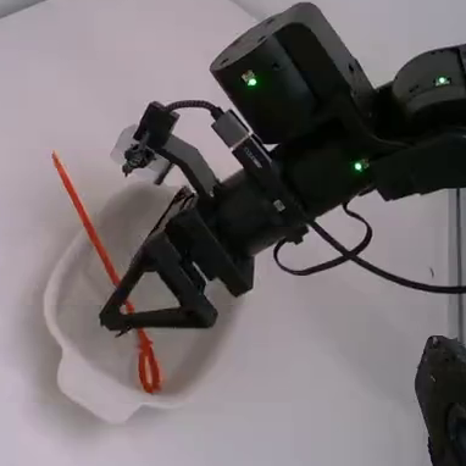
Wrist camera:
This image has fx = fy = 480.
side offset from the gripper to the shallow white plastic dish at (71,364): 7.7 centimetres left.
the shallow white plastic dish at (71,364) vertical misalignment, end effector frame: 17.0 centimetres down.
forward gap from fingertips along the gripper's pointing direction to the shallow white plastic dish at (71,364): 16.5 centimetres.
